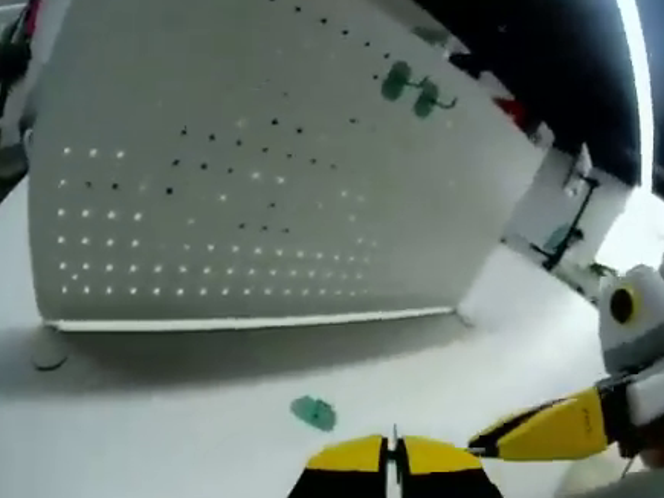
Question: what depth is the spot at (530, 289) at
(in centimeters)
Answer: Somewhere near 109.3 centimeters.

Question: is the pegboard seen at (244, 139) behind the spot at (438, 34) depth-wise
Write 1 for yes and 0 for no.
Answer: 0

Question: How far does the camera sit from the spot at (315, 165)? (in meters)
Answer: Around 0.319 meters.

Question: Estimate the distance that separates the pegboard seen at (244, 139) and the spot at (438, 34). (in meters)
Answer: ~3.193 meters

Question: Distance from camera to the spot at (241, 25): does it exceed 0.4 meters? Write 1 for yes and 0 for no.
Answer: 0

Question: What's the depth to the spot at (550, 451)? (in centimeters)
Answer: I'd estimate 9.1 centimeters.

